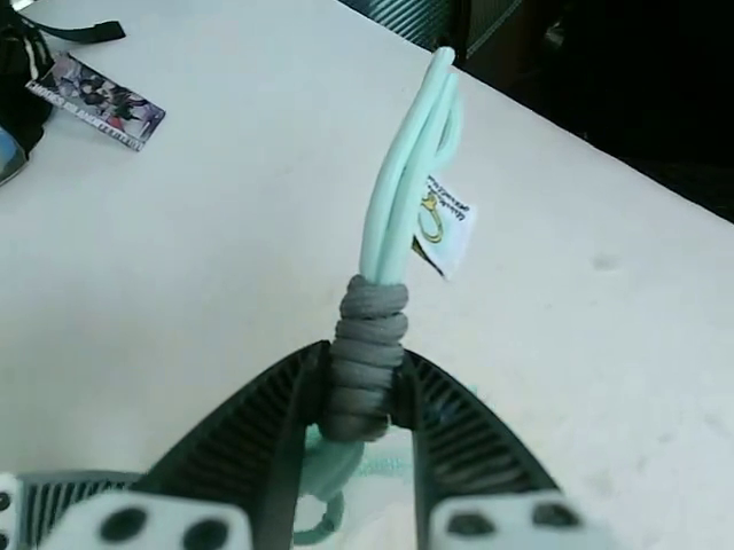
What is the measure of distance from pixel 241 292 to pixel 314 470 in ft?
0.939

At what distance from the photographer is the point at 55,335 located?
38.0 cm

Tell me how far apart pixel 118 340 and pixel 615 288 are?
0.380 meters

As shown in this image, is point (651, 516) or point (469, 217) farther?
point (469, 217)

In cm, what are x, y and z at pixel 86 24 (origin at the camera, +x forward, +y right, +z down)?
(53.5, -30.2, -26.0)

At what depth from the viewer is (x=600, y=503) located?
33.6 centimetres

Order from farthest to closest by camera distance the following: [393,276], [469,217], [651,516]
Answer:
[469,217] → [651,516] → [393,276]

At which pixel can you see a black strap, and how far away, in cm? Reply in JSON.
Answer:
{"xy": [101, 32], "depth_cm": 51.9}

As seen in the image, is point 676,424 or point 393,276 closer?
point 393,276

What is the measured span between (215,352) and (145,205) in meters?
0.149

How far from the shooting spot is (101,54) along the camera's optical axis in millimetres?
515

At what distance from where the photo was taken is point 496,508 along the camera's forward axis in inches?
3.10

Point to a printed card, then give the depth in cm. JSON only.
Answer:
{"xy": [98, 92], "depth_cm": 45.7}

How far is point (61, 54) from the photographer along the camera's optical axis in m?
0.455

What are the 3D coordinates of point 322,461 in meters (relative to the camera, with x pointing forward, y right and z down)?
(0.132, -0.014, 0.047)

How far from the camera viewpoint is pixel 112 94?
18.15 inches

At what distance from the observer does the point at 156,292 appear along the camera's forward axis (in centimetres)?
39.9

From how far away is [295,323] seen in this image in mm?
391

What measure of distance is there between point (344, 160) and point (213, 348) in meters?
0.200
